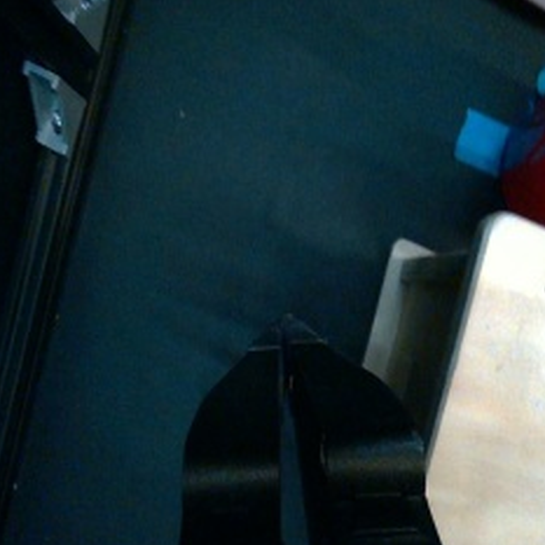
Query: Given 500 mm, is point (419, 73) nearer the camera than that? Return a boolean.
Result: true
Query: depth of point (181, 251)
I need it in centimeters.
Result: about 23.3 cm
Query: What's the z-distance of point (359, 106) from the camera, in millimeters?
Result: about 234 mm
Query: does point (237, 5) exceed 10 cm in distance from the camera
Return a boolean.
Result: true
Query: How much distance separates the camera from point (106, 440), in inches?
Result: about 9.2 in
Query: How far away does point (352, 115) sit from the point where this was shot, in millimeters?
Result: about 234 mm
